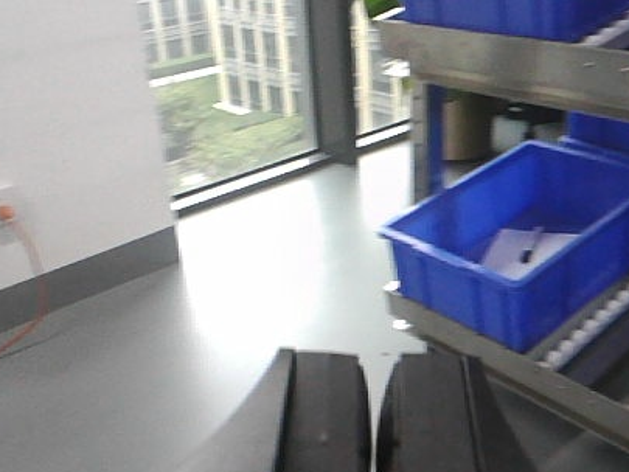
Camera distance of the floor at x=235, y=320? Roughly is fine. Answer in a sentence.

The floor at x=235, y=320 lies at roughly 77in from the camera.

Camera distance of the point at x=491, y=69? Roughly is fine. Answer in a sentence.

The point at x=491, y=69 lies at roughly 45in from the camera.

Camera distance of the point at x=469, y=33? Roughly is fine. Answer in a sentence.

The point at x=469, y=33 lies at roughly 46in from the camera.

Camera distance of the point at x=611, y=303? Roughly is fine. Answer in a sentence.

The point at x=611, y=303 lies at roughly 56in from the camera.

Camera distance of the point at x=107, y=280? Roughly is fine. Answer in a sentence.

The point at x=107, y=280 lies at roughly 80in from the camera.

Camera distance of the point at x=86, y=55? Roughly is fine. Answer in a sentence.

The point at x=86, y=55 lies at roughly 72in from the camera.

